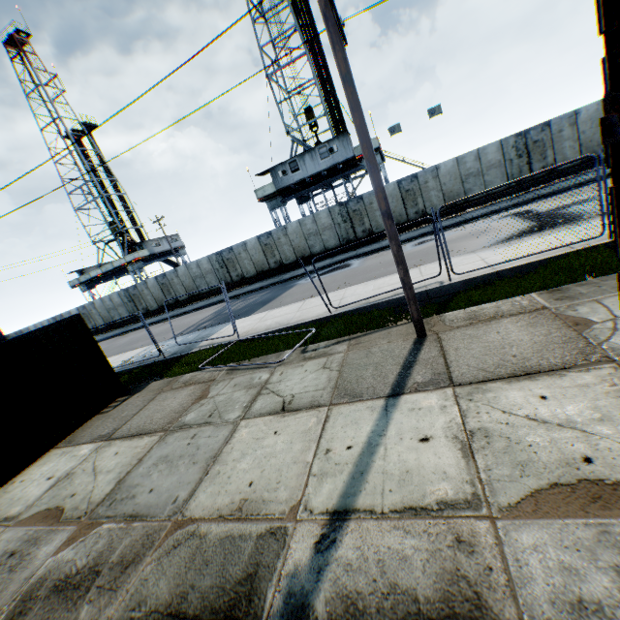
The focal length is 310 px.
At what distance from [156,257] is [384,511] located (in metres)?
45.9

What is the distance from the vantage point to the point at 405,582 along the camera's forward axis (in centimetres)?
266

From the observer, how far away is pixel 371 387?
5.57 m

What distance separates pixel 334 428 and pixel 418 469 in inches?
59.4

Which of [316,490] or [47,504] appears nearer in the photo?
[316,490]

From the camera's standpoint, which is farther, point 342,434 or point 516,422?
point 342,434

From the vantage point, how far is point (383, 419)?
466cm

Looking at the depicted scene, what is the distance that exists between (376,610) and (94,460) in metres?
6.83

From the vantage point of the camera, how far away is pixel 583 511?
268cm

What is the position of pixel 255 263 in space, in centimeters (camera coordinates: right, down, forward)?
(-445, -382, 2519)

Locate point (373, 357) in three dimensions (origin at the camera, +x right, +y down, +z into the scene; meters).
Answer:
(1.34, 1.01, 6.54)

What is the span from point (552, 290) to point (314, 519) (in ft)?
21.1

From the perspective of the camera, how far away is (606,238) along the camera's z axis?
7895mm

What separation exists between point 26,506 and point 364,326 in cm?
819

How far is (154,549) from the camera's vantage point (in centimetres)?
396

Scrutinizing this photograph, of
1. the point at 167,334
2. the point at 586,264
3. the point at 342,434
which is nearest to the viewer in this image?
the point at 342,434

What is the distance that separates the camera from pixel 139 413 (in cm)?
840

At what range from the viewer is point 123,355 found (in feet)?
56.1

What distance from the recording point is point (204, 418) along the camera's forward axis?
22.1 feet

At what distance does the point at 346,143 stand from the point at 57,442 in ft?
79.6

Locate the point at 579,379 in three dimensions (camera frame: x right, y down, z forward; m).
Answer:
(3.50, 0.90, 4.02)

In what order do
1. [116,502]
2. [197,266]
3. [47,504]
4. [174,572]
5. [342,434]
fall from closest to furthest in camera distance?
[174,572], [342,434], [116,502], [47,504], [197,266]

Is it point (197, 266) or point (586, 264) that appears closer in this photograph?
point (586, 264)
